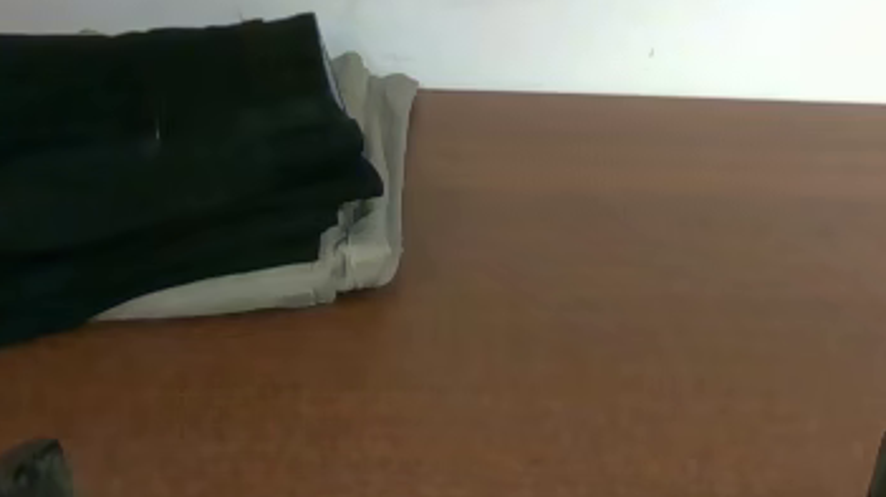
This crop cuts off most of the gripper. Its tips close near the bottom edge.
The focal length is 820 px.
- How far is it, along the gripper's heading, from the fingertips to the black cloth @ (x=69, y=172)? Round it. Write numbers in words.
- twenty-eight centimetres
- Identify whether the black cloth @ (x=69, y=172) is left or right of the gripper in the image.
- left
